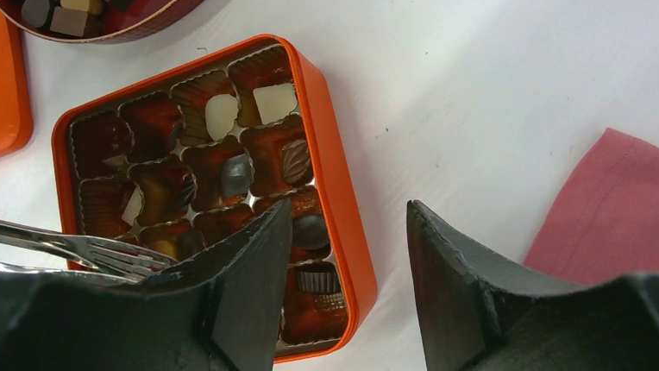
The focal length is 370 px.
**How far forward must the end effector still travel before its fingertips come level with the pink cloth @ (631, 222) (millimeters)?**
26 mm.

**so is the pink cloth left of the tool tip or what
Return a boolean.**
False

